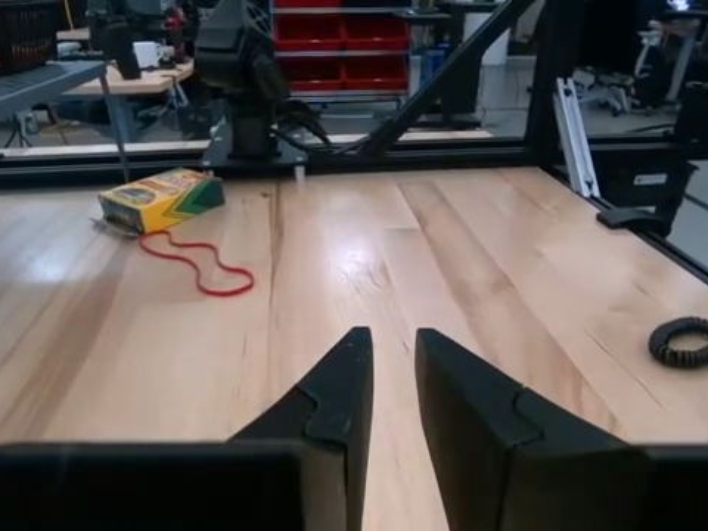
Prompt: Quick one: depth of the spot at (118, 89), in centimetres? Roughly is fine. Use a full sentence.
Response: From the lens, the spot at (118, 89) is about 153 centimetres away.

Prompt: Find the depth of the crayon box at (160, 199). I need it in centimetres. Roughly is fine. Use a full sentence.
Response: The distance between the lens and the crayon box at (160, 199) is 45 centimetres.

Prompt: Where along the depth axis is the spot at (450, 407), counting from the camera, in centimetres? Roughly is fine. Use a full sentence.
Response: Measured from the camera, the spot at (450, 407) is 8 centimetres away.

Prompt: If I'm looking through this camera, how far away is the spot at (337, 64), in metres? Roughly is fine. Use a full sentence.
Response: The depth of the spot at (337, 64) is 3.65 metres.

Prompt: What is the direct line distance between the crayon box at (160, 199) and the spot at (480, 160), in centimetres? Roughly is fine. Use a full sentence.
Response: The crayon box at (160, 199) and the spot at (480, 160) are 38 centimetres apart.

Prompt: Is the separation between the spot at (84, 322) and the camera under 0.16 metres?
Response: No.

